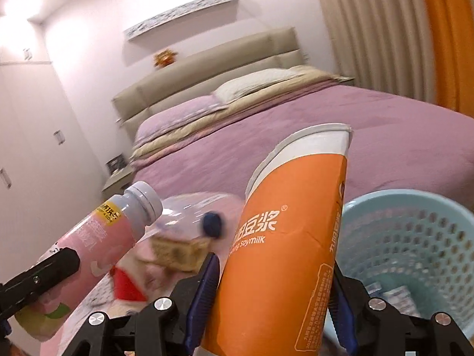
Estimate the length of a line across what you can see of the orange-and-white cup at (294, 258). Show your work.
Real size: about 4.7 cm
Edge pixels: (232, 243), (333, 268)
Size in pixels = sqrt((333 - 232)^2 + (268 - 243)^2) = 104 px
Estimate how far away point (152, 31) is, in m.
1.565
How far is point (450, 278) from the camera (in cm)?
29.7
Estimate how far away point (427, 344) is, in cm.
6.2
